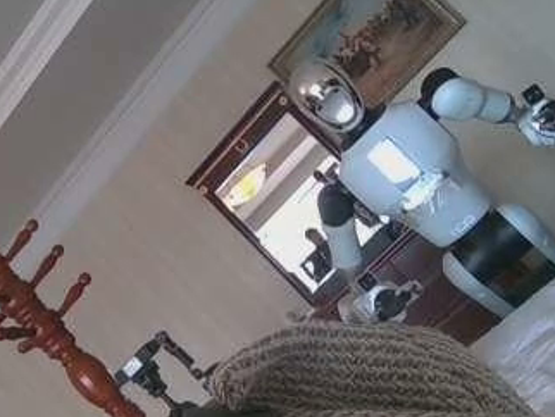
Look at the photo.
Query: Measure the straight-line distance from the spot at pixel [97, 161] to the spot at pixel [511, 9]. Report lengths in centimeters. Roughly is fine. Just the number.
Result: 233
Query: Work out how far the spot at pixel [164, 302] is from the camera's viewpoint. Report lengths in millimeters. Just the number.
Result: 3953
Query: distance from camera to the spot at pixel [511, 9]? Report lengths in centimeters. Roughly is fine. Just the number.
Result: 341
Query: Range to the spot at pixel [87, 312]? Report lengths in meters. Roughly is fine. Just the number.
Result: 4.08
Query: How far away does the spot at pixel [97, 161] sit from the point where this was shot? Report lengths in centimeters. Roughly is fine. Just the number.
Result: 399
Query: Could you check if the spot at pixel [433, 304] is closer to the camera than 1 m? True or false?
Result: False
